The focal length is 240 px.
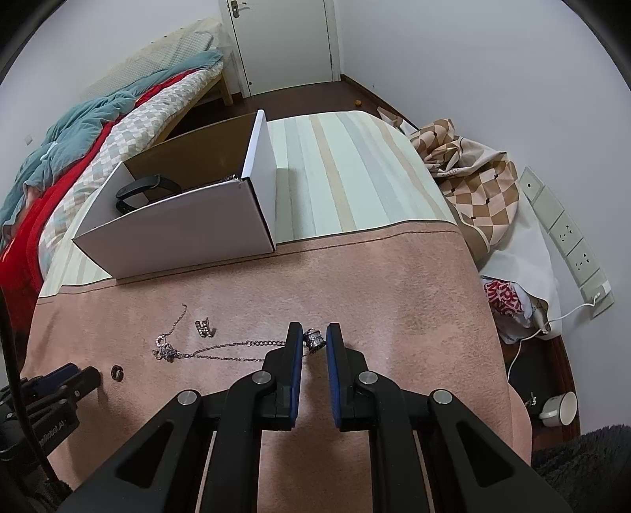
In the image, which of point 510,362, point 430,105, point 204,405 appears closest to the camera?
point 204,405

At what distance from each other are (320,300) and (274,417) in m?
0.100

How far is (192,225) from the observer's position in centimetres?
14.6

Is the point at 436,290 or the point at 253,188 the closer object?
the point at 253,188

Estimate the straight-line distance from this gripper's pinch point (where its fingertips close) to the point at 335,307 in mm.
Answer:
29

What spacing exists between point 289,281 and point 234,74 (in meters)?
2.300

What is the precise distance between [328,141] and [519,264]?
0.496 metres

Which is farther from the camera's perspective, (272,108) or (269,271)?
(272,108)

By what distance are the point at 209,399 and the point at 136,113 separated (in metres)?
0.982

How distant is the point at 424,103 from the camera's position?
0.834m

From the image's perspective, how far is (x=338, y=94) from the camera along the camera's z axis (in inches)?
59.98

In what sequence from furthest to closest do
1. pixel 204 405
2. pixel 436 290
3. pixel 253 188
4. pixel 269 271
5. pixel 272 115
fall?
pixel 272 115
pixel 269 271
pixel 436 290
pixel 253 188
pixel 204 405

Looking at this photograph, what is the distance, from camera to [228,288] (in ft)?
0.552

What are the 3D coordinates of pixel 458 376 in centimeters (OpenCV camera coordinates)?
(8.8, 6.5, 11.8)

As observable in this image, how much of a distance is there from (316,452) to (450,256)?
0.527 ft

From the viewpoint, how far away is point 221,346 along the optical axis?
5.71 inches

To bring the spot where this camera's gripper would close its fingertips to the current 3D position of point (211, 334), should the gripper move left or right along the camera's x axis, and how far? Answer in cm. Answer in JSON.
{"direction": "left", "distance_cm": 7.1}

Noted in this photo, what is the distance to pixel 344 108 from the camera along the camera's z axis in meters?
1.335

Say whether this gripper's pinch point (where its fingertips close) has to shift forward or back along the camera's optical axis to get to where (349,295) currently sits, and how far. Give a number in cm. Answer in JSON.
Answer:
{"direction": "forward", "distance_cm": 2.7}

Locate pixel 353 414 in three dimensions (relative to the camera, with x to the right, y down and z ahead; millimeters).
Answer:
(12, 43, 62)

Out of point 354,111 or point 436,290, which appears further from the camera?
point 354,111

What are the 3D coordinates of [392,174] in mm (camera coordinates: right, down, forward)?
(78, -93, 220)

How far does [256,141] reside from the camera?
14.5cm

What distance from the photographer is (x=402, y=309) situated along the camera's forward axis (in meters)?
0.146

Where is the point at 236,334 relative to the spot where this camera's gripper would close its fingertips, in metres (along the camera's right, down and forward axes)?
(-0.052, 0.007, 0.019)

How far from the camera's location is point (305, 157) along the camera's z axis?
0.817 feet
